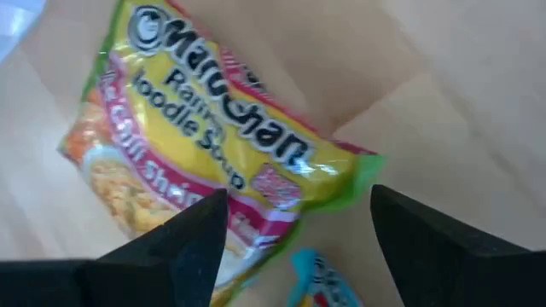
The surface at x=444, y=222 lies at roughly 7.2 cm from the camera.
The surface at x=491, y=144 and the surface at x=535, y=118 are 1.4 cm apart.
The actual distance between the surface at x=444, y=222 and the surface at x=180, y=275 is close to 6.7 cm.
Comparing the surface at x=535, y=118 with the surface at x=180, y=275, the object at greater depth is the surface at x=535, y=118.
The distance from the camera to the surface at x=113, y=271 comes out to 4.0 cm.
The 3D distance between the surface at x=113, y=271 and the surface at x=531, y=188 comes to 12.4 cm.
